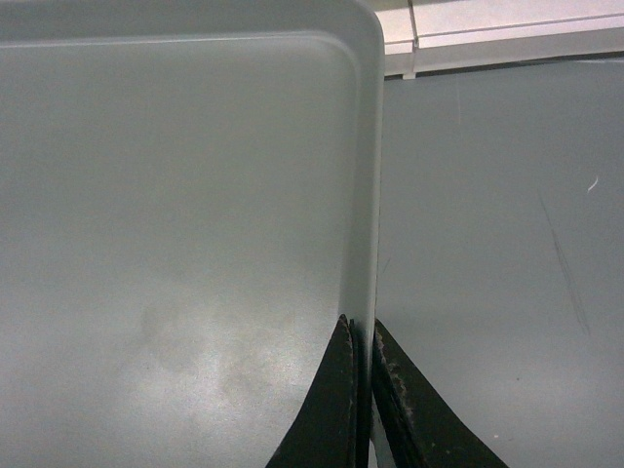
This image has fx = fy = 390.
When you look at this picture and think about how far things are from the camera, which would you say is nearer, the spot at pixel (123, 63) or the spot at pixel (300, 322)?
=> the spot at pixel (300, 322)
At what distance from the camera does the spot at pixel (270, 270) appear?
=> approx. 115 mm
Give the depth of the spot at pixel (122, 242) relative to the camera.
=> approx. 122 mm
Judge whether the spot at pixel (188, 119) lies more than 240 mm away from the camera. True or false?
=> false
